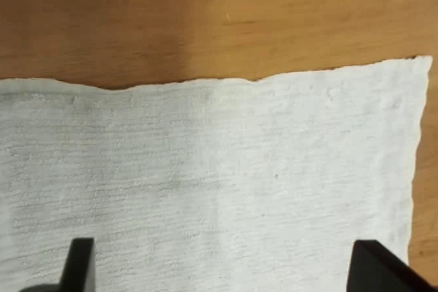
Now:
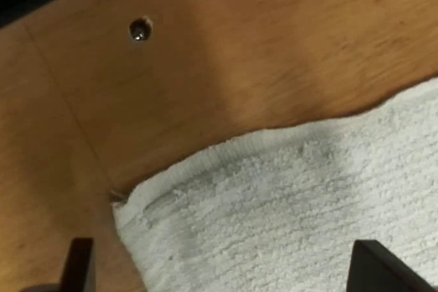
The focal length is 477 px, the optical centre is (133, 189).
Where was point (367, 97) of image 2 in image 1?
[120, 82]
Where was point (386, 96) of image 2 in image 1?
[130, 85]
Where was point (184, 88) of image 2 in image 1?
[9, 35]
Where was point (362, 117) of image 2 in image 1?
[114, 93]
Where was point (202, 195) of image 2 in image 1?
[2, 106]
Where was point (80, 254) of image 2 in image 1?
on the gripper
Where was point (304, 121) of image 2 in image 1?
[79, 83]
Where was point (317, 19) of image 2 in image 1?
[102, 24]
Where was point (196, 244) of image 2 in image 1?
out of view
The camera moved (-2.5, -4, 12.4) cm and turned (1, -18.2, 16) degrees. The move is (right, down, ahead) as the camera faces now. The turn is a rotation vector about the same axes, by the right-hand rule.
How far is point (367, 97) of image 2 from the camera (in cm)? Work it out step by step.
In image 1: (120, 82)
Lens distortion: small
Without the rotation = (120, 82) rotated by (-1, 18.2, -16) degrees = (244, 74)
Shift in x = 244 - 367 = -123 px
Pixels from centre = 244 - 133 = 111 px
Depth = (focal length * move right - pixels from centre * move ahead) / shift = (477 * (-2.5) - 111 * 12.4) / (-123) = (-1192.5 - 1376.4) / (-123) = -2568.9 / (-123) = 20.9 cm
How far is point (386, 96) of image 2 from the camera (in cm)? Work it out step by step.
In image 1: (130, 85)
Lens distortion: small
Without the rotation = (130, 85) rotated by (-1, 18.2, -16) degrees = (255, 73)
Shift in x = 255 - 386 = -131 px
Pixels from centre = 255 - 133 = 122 px
Depth = (focal length * move right - pixels from centre * move ahead) / shift = (477 * (-2.5) - 122 * 12.4) / (-131) = (-1192.5 - 1512.8) / (-131) = -2705.3 / (-131) = 20.7 cm
